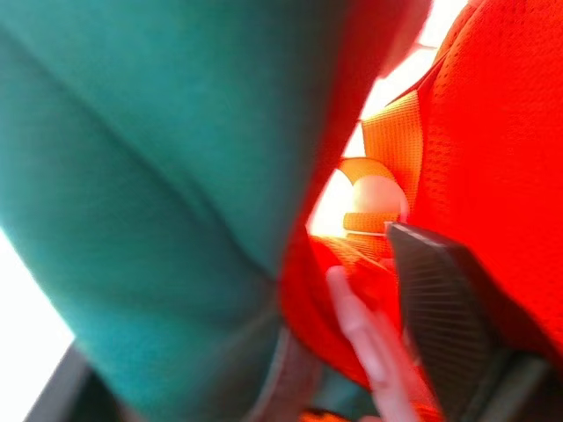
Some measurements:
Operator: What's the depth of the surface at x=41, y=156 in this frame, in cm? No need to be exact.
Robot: about 5 centimetres
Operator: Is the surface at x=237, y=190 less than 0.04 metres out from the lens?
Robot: no
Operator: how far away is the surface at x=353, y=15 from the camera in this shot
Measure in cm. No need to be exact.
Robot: about 6 centimetres
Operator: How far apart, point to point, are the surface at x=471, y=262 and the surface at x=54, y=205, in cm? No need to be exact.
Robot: about 8 centimetres
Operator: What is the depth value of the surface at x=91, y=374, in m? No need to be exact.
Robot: about 0.06 metres
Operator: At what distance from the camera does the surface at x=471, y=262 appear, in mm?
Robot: about 72 millimetres
